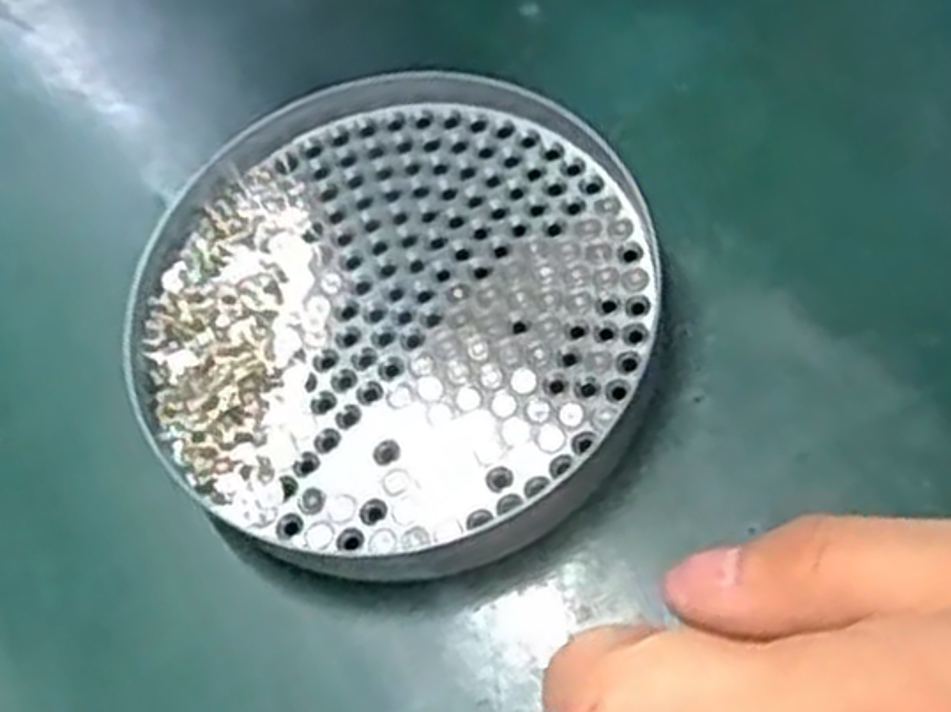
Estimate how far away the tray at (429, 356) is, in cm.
28.8
